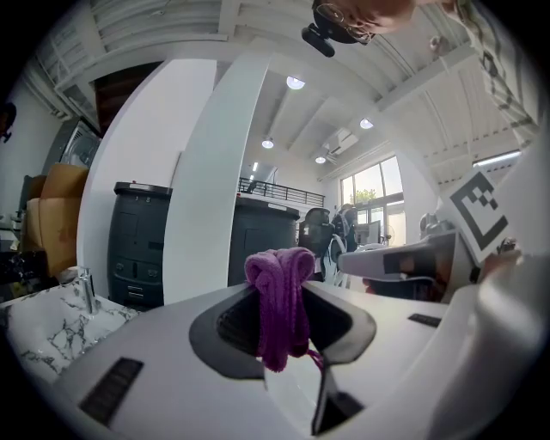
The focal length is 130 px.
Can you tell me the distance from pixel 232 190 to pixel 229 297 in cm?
39.1

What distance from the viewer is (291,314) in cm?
8.4

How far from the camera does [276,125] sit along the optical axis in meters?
4.830

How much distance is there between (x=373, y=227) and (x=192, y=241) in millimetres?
2633

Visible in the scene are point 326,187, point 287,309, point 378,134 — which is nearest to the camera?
point 287,309

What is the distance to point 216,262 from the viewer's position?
14.91 inches

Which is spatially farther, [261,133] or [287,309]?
[261,133]

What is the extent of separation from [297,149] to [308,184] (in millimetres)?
1912

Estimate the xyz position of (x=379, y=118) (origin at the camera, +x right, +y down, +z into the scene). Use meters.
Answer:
(3.838, -3.754, 3.373)

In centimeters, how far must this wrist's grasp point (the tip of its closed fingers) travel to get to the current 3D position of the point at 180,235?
39.0

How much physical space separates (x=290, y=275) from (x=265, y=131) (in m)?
6.626

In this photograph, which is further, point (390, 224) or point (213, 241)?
point (390, 224)

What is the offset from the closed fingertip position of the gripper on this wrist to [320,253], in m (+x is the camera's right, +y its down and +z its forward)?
(0.449, 0.310, 1.177)

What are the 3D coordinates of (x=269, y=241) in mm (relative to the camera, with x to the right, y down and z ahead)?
(-45, 139, 779)

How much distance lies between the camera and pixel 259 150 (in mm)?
5831

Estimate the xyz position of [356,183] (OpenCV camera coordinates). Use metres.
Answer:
(3.738, -1.637, 5.481)

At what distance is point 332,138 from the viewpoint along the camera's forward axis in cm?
482.9

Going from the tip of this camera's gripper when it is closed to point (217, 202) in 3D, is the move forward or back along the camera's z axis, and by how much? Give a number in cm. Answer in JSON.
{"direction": "forward", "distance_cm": 28.8}

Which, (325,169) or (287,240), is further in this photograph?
(325,169)

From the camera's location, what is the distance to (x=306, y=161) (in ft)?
21.625

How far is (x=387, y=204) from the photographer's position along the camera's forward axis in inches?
161.83

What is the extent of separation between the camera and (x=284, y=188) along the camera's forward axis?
21.162 ft

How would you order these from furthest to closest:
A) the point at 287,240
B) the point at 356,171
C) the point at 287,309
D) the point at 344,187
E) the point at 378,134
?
the point at 344,187
the point at 356,171
the point at 378,134
the point at 287,240
the point at 287,309

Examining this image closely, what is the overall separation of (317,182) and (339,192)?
1.387 metres

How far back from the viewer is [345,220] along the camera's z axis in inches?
82.87

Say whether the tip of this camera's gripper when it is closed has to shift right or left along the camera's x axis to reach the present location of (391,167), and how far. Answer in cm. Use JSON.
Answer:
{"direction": "right", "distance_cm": 436.5}

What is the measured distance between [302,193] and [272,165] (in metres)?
2.101
